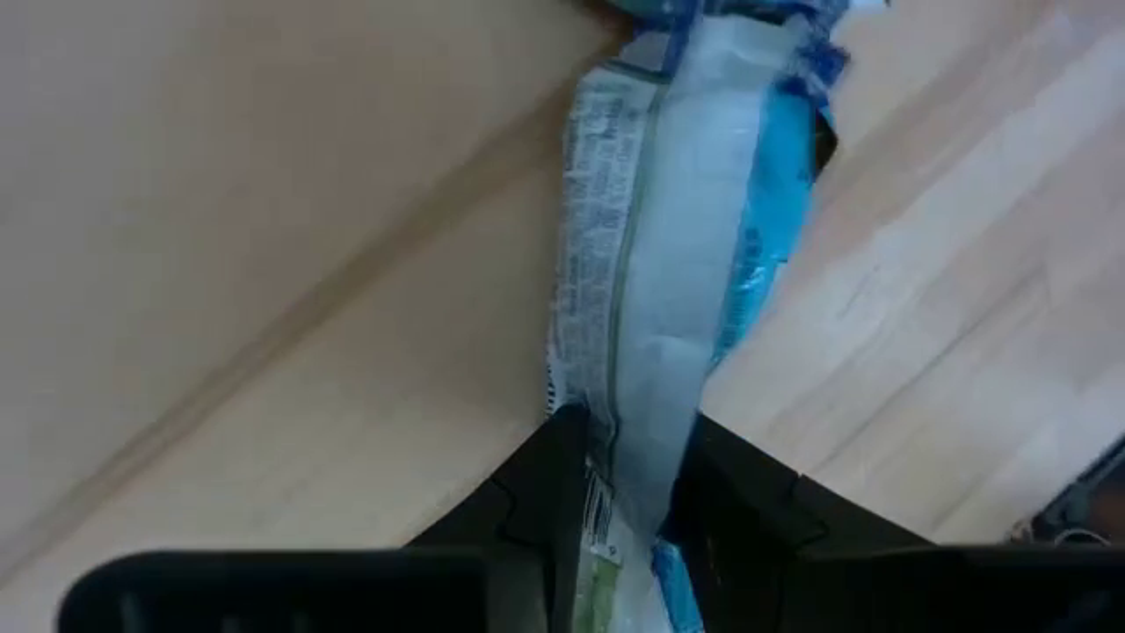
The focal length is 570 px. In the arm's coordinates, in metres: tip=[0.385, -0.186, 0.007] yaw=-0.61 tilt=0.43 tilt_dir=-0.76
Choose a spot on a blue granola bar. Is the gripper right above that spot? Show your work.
Blue granola bar: pixel (660, 334)
Spot straight below the gripper: (587, 388)
Error right in the image ~ -0.004 m
Error up in the image ~ 0.027 m
Image right, in the arm's axes = (cos(yaw), sin(yaw)) = (cos(-0.61), sin(-0.61)) = (0.820, -0.573)
Image up, in the arm's axes = (-sin(yaw), cos(yaw)) = (0.573, 0.820)
Move = error right * image right + error up * image up = -0.004 * (0.820, -0.573) + 0.027 * (0.573, 0.820) = (0.012, 0.024) m
Goal = tip + move = (0.385, -0.186) + (0.012, 0.024) = (0.397, -0.162) m
Distance to move = sqrt(0.012**2 + 0.024**2) = 0.027 m
Lined up (within 0.02 m)? 0.027 >= 0.02, so no
